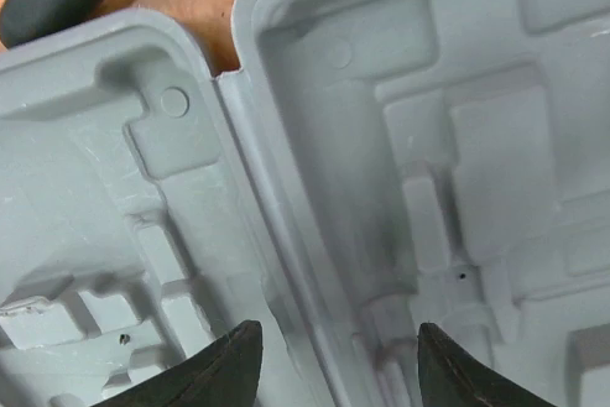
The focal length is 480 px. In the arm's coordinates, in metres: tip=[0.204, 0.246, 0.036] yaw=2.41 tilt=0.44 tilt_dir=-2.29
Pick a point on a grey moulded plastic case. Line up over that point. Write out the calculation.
Grey moulded plastic case: pixel (509, 162)
Spot straight below the gripper: (338, 329)
Gap right in the picture ≈ 0.048 m
Gap up in the picture ≈ 0.051 m
Picture right, in the arm's axes = (cos(yaw), sin(yaw)) = (cos(2.41), sin(2.41)) = (-0.744, 0.668)
Picture up, in the arm's axes = (-sin(yaw), cos(yaw)) = (-0.668, -0.744)
Move = gap right * picture right + gap up * picture up = 0.048 * (-0.744, 0.668) + 0.051 * (-0.668, -0.744) = (-0.070, -0.006) m
Goal = tip + move = (0.204, 0.246) + (-0.070, -0.006) = (0.134, 0.240) m
Distance to move = sqrt((-0.070)^2 + (-0.006)^2) = 0.070 m
Lined up already (within 0.02 m)? 0.070 >= 0.02, so no
